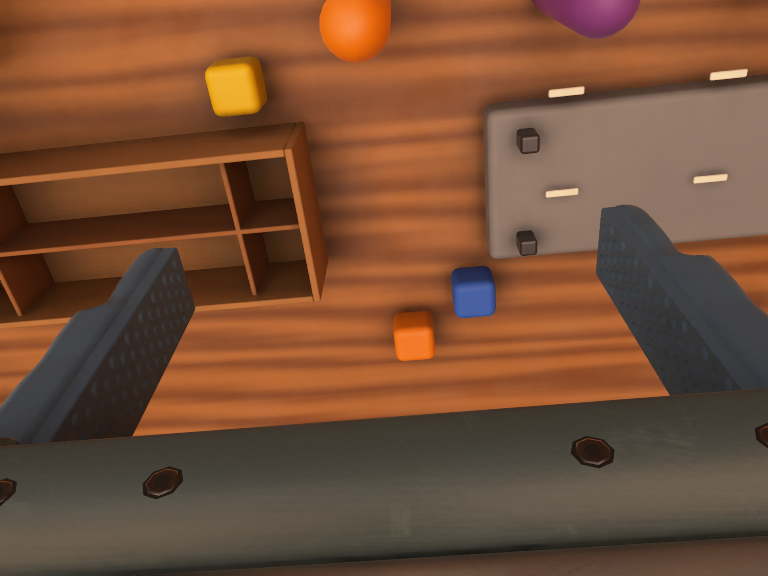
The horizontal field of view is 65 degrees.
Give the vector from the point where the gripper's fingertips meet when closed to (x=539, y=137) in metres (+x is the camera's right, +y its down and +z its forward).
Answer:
(0.078, -0.069, 0.146)

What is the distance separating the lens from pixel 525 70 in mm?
328

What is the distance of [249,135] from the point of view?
329 millimetres

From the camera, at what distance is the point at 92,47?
1.064 ft

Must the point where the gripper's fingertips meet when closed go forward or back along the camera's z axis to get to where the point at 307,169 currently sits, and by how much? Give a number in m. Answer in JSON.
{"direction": "forward", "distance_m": 0.176}

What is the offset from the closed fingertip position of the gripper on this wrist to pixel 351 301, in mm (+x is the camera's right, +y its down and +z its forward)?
(-23, 17, 241)

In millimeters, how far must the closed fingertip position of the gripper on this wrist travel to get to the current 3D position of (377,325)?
253

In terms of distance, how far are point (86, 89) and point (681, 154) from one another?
0.328m

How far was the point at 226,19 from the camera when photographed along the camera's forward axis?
31.6 centimetres

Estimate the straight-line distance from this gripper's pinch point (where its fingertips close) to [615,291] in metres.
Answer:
0.058

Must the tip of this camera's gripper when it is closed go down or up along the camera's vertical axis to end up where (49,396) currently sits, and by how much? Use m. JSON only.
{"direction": "down", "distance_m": 0.027}

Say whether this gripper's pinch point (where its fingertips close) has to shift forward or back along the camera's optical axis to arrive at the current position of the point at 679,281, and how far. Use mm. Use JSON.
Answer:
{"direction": "back", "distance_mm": 43}

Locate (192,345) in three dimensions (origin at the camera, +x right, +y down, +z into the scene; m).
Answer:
(-0.134, 0.040, 0.425)

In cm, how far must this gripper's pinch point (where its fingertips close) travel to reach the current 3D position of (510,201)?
19.7

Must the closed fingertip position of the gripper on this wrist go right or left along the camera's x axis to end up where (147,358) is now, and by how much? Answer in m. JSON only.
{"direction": "left", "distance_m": 0.055}

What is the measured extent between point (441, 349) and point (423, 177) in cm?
12.7

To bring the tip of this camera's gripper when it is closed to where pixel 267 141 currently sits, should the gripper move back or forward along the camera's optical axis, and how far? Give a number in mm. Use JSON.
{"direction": "forward", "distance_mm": 152}

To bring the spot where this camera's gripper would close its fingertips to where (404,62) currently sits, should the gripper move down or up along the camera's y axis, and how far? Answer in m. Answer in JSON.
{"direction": "up", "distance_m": 0.114}

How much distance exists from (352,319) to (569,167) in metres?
0.171

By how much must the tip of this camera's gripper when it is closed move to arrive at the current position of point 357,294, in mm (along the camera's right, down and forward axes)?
(-19, 12, 238)
